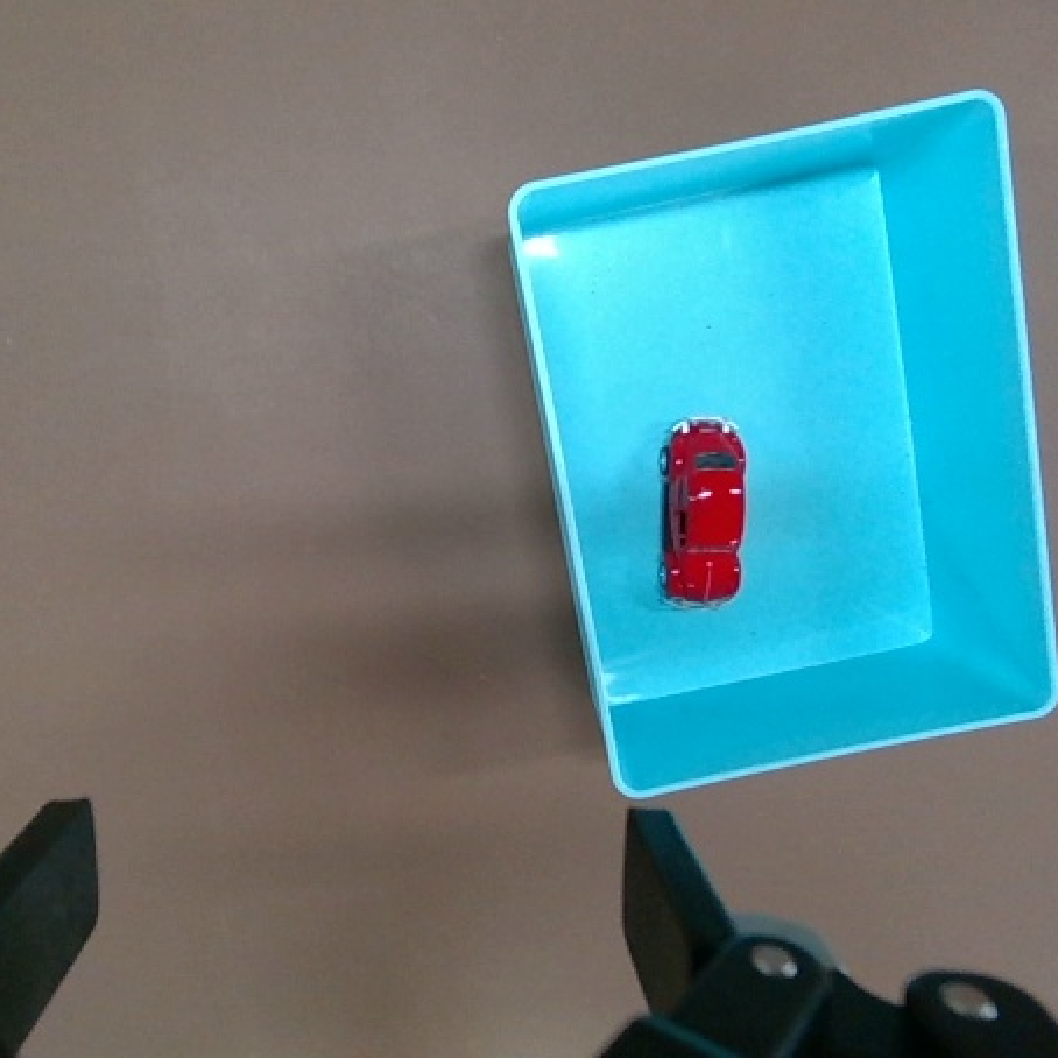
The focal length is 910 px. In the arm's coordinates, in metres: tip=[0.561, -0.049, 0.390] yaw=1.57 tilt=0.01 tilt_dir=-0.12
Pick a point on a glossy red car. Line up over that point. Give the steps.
Glossy red car: at (704, 462)
Where the gripper would land: (404, 521)
Error right in the picture ≈ 0.173 m
Error up in the picture ≈ 0.037 m
Picture right, in the arm's axes = (cos(yaw), sin(yaw)) = (cos(1.57), sin(1.57)) = (0.001, 1.000)
Picture up, in the arm's axes = (-sin(yaw), cos(yaw)) = (-1.000, 0.001)
Move = error right * picture right + error up * picture up = 0.173 * (0.001, 1.000) + 0.037 * (-1.000, 0.001) = (-0.037, 0.173) m
Goal = tip + move = (0.561, -0.049) + (-0.037, 0.173) = (0.524, 0.124) m
Length of the move = sqrt((-0.037)^2 + 0.173^2) = 0.177 m
Lined up before the move (within 0.02 m)? 0.177 >= 0.02, so no
